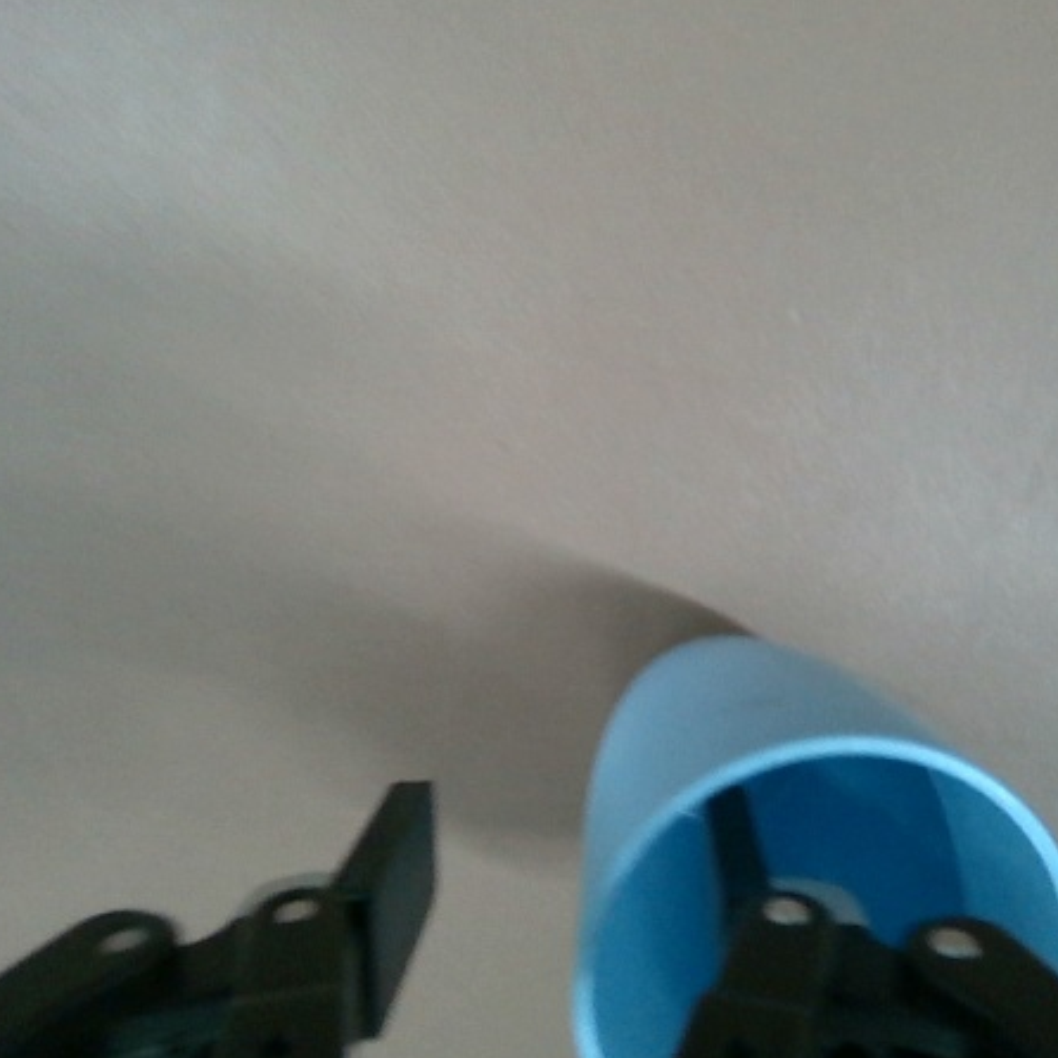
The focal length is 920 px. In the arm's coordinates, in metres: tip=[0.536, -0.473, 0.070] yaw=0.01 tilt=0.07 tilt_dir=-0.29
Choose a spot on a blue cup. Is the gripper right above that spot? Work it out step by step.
Blue cup: pixel (869, 810)
Going straight down, the gripper lands at: (564, 870)
Offset right in the picture ≈ 0.061 m
Offset up in the picture ≈ 0.001 m
Picture right, in the arm's axes = (cos(yaw), sin(yaw)) = (cos(0.01), sin(0.01)) = (1.000, 0.010)
Picture up, in the arm's axes = (-sin(yaw), cos(yaw)) = (-0.010, 1.000)
Move = offset right × picture right + offset up × picture up = 0.061 × (1.000, 0.010) + 0.001 × (-0.010, 1.000) = (0.061, 0.002) m
New position = tip + move = (0.536, -0.473) + (0.061, 0.002) = (0.597, -0.471) m
Length of the move = √(0.061² + 0.002²) = 0.061 m
Lined up (within 0.02 m)? 0.061 ≥ 0.02, so no
